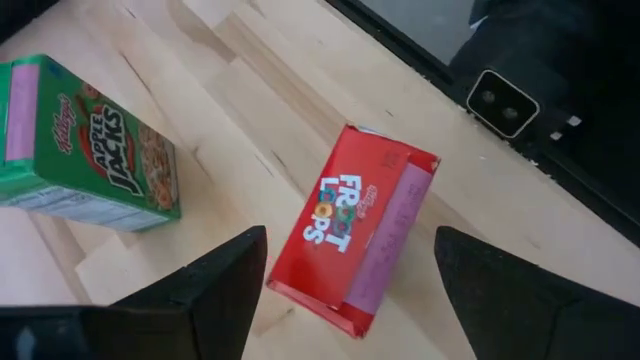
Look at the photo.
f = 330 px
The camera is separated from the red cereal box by 0.112 meters.
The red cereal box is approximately 0.039 meters in width.
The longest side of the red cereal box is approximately 0.067 meters.
